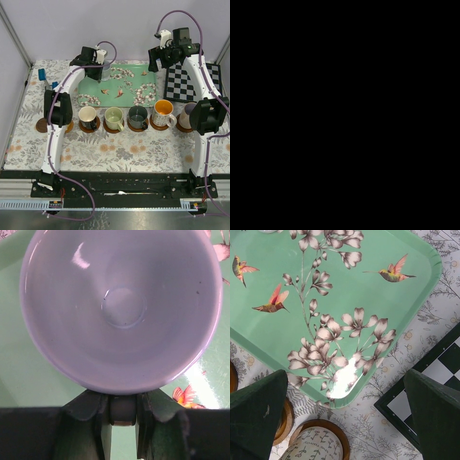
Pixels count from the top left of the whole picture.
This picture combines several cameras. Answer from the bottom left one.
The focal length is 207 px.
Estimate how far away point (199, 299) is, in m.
0.097
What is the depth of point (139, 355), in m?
0.108
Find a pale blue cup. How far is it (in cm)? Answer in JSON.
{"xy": [122, 307], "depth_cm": 12.8}
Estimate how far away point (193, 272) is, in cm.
9.7
